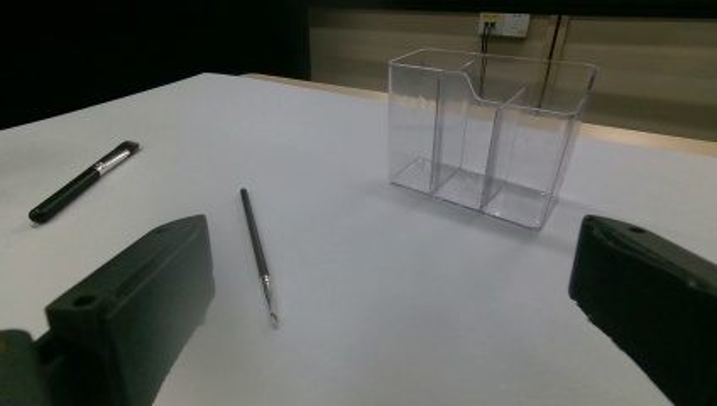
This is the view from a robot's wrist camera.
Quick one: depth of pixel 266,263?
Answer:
About 23 centimetres
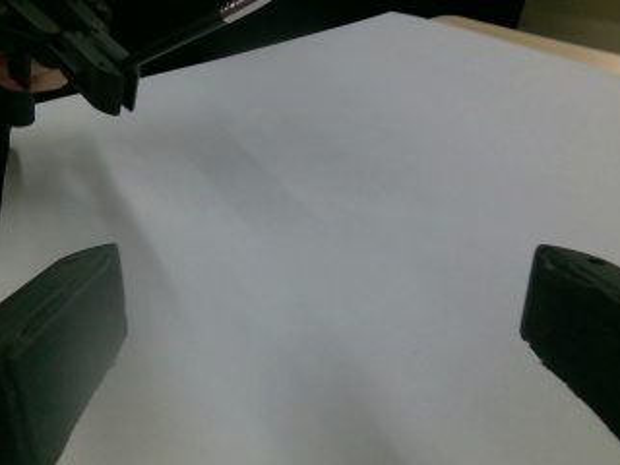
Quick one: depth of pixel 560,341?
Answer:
About 8 centimetres
